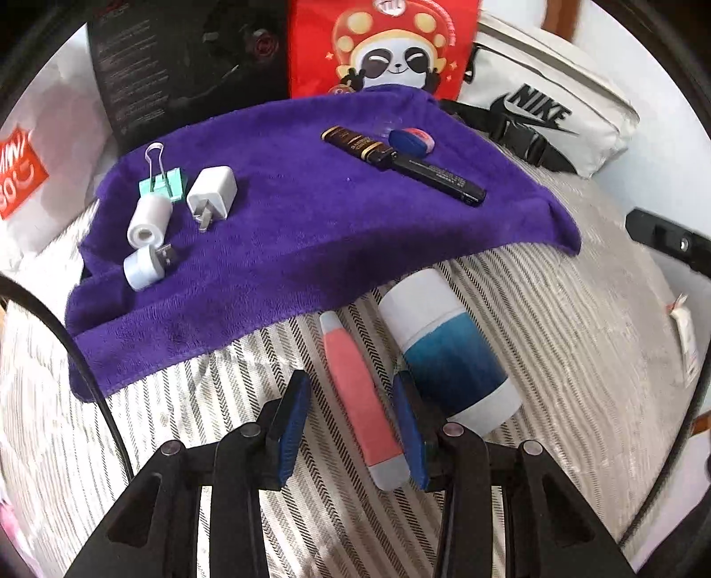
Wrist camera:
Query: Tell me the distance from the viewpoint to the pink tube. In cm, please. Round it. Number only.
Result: 12
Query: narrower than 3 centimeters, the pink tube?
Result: Yes.
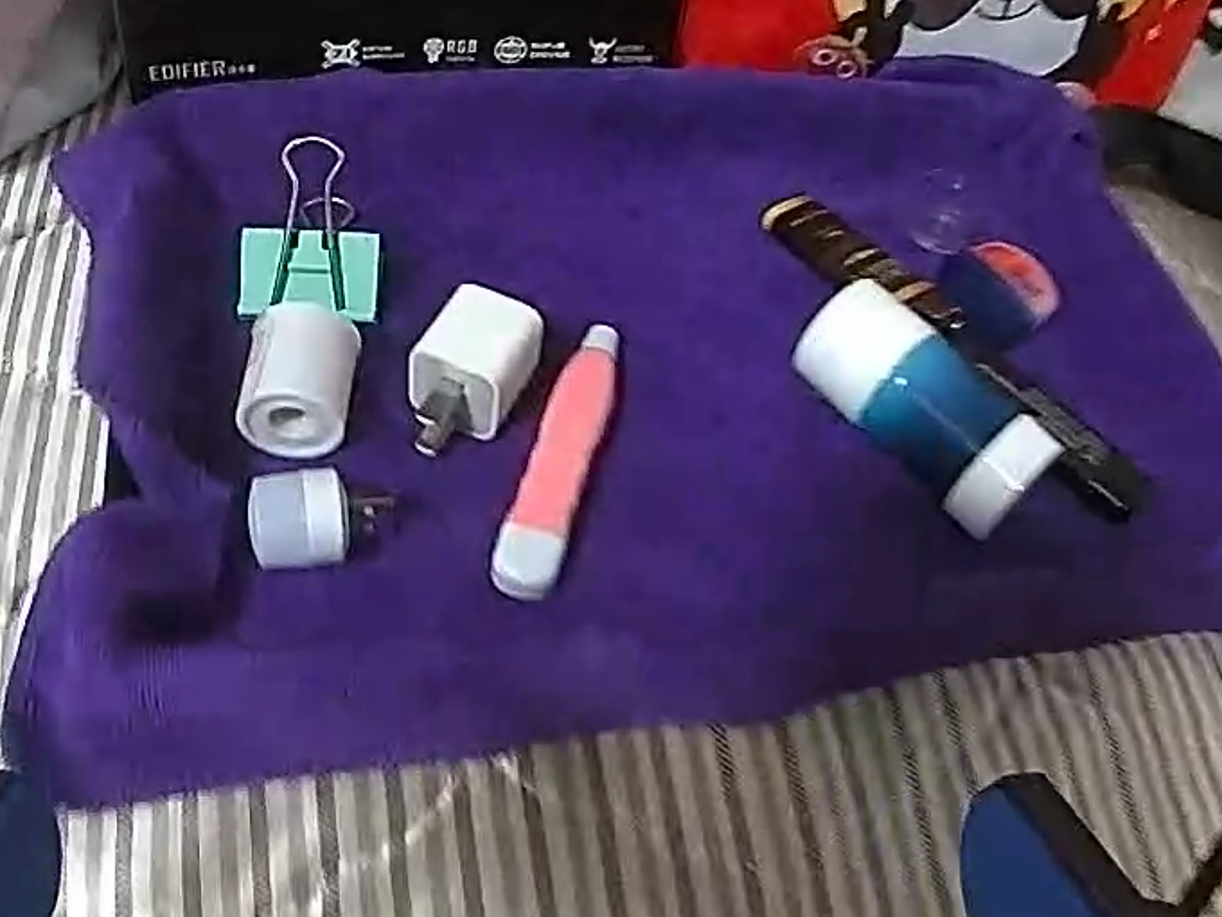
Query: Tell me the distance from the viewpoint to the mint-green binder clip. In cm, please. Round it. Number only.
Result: 32
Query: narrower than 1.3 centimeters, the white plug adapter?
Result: No.
